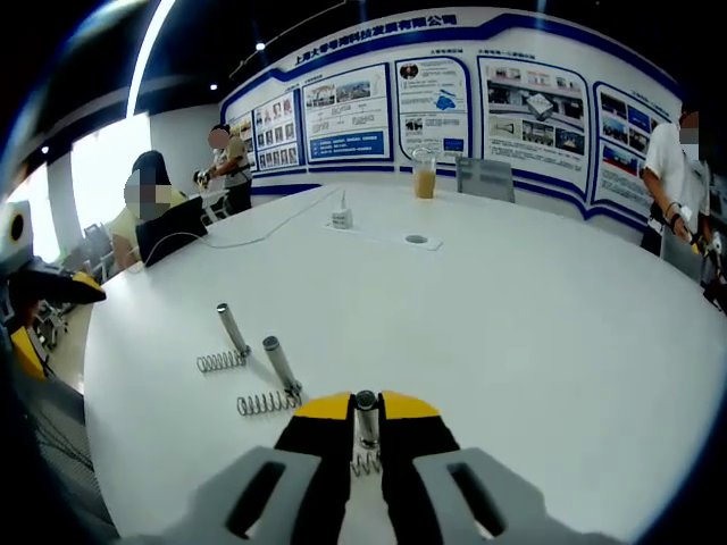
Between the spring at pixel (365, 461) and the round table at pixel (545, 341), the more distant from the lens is the round table.
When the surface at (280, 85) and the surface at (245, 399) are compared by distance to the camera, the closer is the surface at (245, 399).
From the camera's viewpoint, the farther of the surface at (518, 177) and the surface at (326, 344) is the surface at (518, 177).
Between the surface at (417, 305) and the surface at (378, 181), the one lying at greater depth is the surface at (378, 181).
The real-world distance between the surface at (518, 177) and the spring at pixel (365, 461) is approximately 83.1 inches.
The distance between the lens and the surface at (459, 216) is 23.0 inches.
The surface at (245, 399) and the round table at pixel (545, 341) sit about 11.6 inches from each other.
